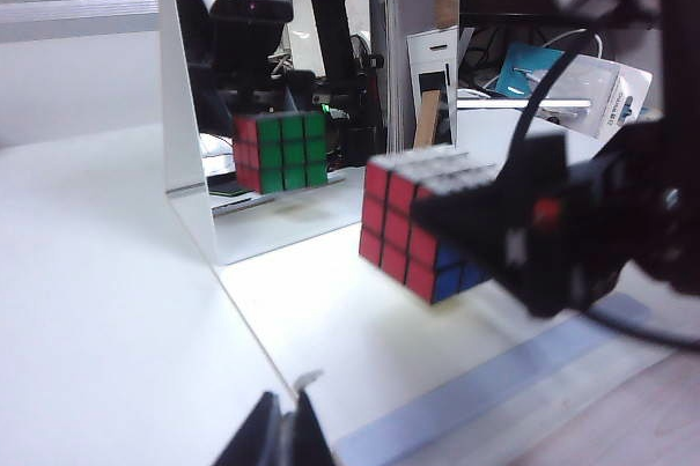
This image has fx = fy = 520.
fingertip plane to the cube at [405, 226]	15.4 cm
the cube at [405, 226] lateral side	right
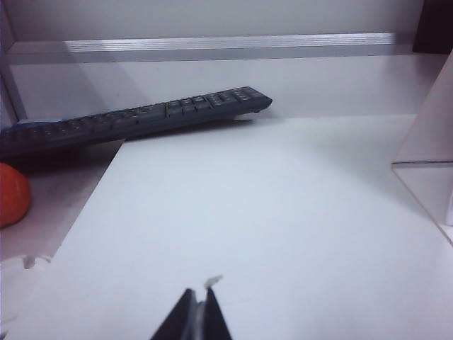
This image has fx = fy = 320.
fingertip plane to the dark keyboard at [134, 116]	36.6 cm
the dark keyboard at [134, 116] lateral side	left
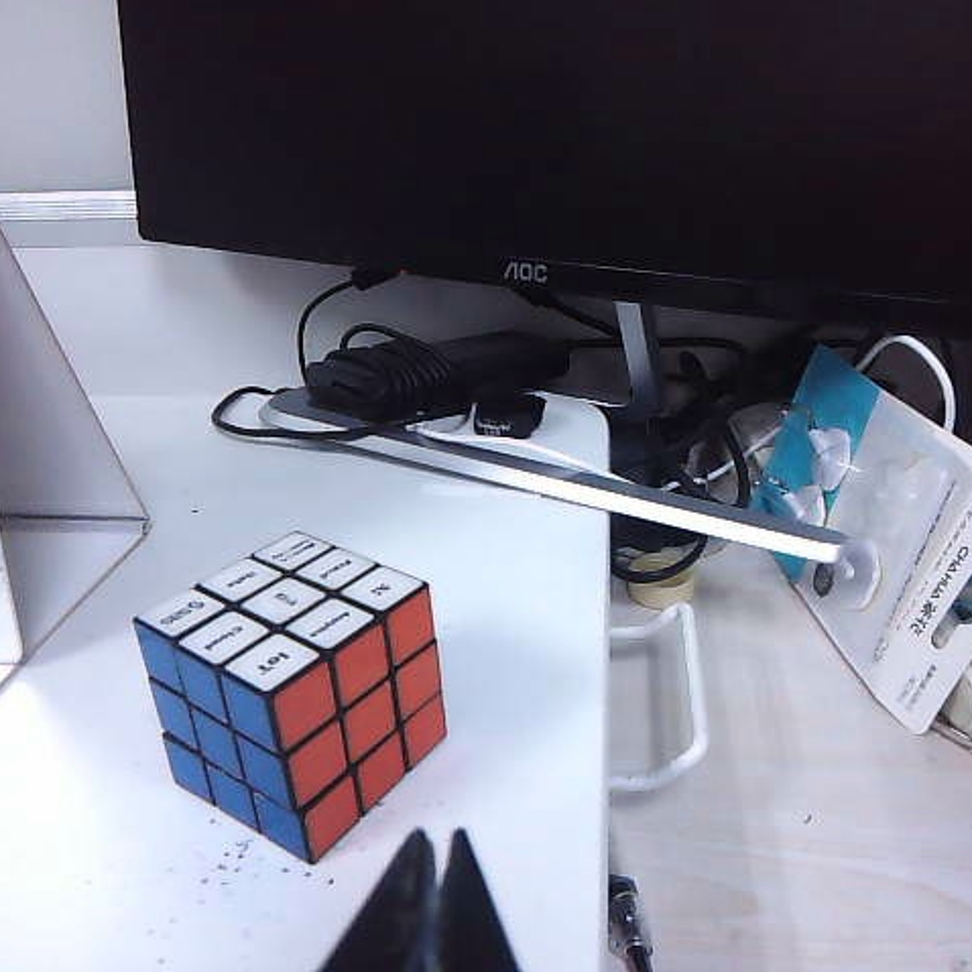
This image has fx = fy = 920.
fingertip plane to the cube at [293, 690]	9.9 cm
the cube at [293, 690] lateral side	left
